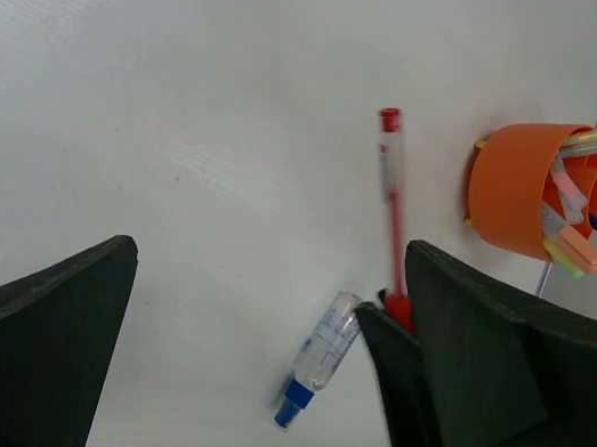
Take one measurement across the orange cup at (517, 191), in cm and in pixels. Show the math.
Actual size ≈ 13.6 cm
Edge pixels: (500, 247), (538, 124)
Size in pixels = sqrt((538 - 500)^2 + (247 - 124)^2) = 129 px
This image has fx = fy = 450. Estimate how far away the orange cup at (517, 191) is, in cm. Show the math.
Distance from the camera = focal length * actual size / size in pixels = 450 * 13.6 / 129 = 47.4 cm
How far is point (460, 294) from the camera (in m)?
0.103
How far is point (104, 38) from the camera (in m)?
0.264
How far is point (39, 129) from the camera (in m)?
0.252
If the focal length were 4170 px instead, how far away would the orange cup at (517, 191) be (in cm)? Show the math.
Distance from the camera = focal length * actual size / size in pixels = 4170 * 13.6 / 129 = 439.6 cm
